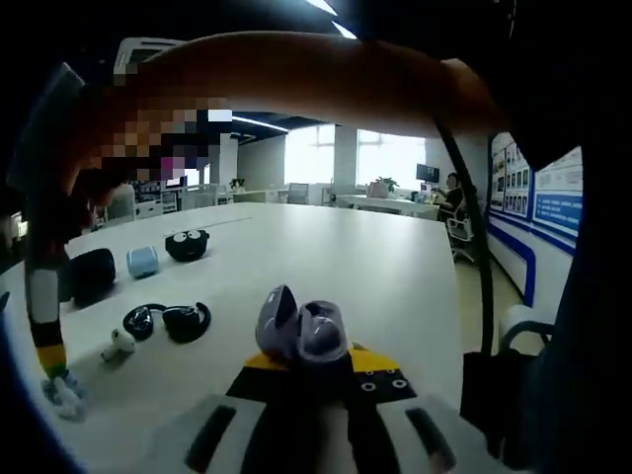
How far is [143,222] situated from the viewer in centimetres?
62.2

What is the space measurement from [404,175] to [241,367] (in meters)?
4.77

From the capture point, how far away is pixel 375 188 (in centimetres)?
243.7

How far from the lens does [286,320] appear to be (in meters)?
0.09

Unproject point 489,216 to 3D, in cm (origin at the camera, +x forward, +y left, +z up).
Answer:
(289.0, -313.4, 60.1)

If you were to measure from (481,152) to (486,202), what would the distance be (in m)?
1.19

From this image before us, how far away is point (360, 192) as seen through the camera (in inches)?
183.35

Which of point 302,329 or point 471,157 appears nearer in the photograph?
point 302,329

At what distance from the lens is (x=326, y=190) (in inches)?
186.86

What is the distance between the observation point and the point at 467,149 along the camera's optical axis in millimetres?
3256

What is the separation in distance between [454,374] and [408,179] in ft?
15.43

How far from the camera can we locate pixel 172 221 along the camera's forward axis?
60.6 cm

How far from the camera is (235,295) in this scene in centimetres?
19.0

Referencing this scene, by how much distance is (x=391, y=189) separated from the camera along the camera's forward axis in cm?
281.3

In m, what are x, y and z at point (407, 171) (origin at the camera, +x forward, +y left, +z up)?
(4.086, -1.922, 1.714)

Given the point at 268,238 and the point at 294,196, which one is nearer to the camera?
the point at 268,238

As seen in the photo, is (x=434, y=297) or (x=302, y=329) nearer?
(x=302, y=329)

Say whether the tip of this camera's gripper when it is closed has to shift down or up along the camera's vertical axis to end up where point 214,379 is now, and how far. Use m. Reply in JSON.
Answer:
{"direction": "down", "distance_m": 0.026}

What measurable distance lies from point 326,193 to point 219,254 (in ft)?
15.27

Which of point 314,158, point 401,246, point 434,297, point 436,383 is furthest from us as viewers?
point 314,158

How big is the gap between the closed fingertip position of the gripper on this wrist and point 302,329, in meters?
0.03

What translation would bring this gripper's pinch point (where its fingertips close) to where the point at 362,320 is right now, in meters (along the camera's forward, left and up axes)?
(0.037, -0.038, -0.008)

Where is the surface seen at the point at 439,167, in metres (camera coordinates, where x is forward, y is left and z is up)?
(3.684, -2.564, 1.750)

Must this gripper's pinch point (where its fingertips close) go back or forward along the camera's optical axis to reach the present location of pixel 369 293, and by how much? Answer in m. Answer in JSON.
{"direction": "forward", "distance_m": 0.080}

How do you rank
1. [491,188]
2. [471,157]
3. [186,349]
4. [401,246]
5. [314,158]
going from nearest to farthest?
[186,349], [401,246], [491,188], [471,157], [314,158]

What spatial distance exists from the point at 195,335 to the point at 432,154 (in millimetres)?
4881

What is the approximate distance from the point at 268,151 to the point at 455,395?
21.898 feet
